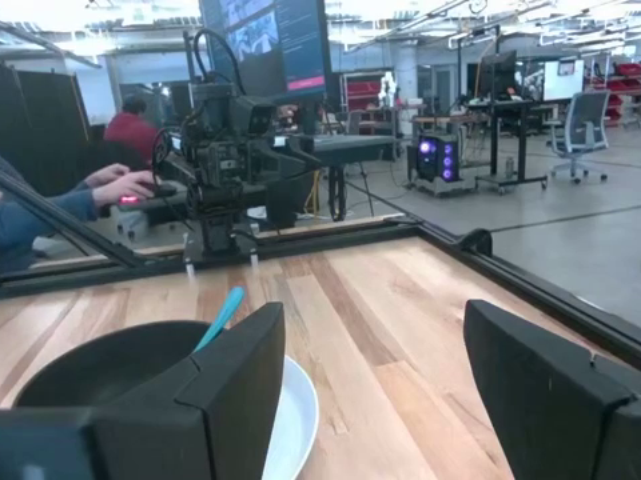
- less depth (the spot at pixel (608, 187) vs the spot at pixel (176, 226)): spot at pixel (176, 226)
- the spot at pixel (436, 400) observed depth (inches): 14.6
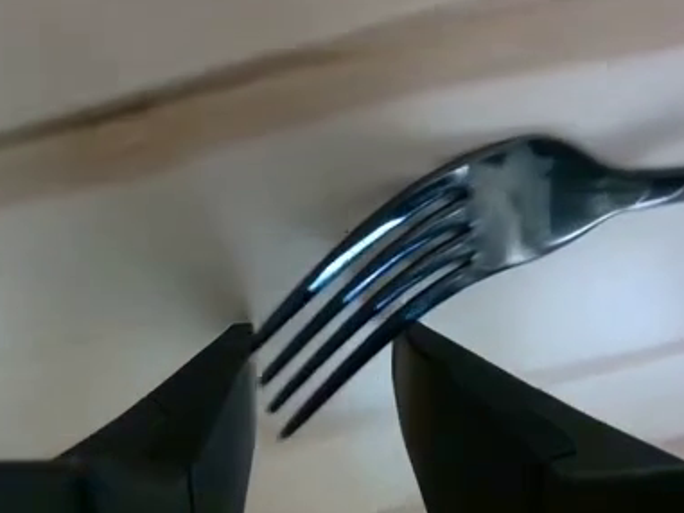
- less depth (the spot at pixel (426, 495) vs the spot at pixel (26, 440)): spot at pixel (426, 495)
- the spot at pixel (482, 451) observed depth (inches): 2.9
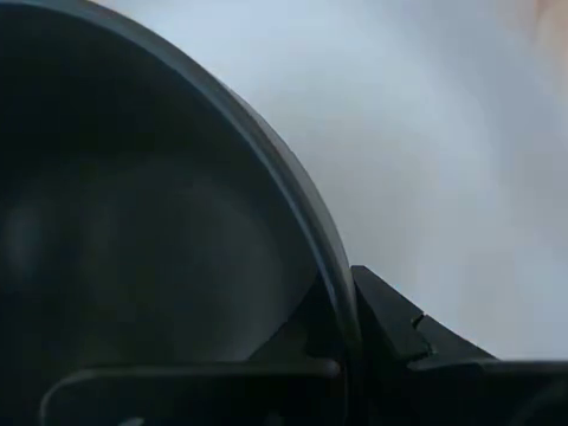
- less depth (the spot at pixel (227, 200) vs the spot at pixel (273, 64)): spot at pixel (227, 200)
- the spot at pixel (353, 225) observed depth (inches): 5.8
